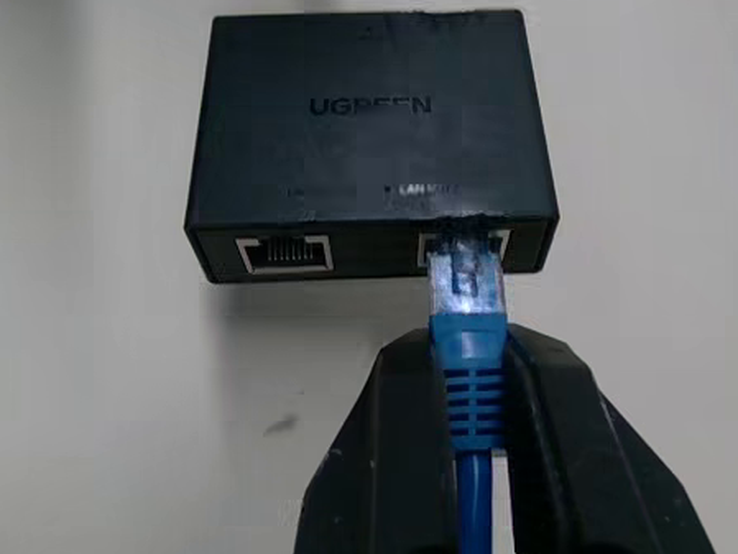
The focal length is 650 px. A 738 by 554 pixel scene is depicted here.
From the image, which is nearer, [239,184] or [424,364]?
[424,364]

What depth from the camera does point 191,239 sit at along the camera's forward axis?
4.06 inches

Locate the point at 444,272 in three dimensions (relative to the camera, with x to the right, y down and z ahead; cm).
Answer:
(1.2, -0.1, 10.0)

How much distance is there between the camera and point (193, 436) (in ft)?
0.44

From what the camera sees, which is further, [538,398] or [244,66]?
[244,66]

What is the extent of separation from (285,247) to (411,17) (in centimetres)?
5.3

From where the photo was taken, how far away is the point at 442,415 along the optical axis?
7.0 cm

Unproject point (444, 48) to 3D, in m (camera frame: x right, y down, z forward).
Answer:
(0.014, -0.041, 0.117)

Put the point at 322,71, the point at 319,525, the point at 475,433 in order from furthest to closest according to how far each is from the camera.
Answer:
the point at 322,71
the point at 475,433
the point at 319,525

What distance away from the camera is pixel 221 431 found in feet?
0.44

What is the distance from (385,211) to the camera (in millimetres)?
101

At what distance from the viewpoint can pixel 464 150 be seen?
0.349 ft

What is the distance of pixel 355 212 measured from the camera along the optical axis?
0.332ft

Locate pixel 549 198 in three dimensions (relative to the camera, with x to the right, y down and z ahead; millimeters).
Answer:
(29, -13, 102)

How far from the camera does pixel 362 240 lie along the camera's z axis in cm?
10.5

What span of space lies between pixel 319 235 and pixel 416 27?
0.05 m

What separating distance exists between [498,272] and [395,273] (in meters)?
0.02

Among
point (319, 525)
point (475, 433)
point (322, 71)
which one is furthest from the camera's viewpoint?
point (322, 71)

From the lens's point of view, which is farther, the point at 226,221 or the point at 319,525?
the point at 226,221

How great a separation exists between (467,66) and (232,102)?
4.2cm

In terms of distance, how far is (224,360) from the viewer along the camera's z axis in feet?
0.46
